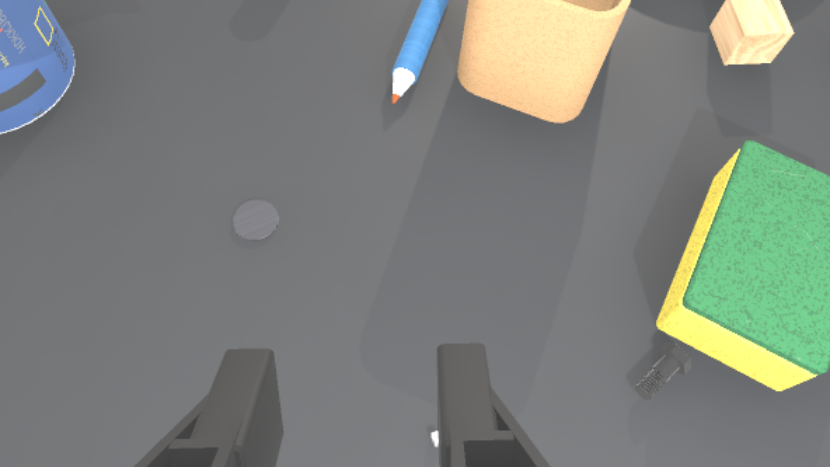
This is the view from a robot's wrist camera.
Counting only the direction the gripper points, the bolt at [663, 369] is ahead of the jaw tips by 150 mm.
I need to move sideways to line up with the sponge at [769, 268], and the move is 153 mm right.
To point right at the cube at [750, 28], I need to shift 183 mm right and 0 mm up.
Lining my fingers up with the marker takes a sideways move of 12 mm right.
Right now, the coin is 226 mm from the gripper tips.
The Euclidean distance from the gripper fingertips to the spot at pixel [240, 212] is 230 mm.
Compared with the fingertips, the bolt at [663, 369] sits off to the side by 111 mm right.
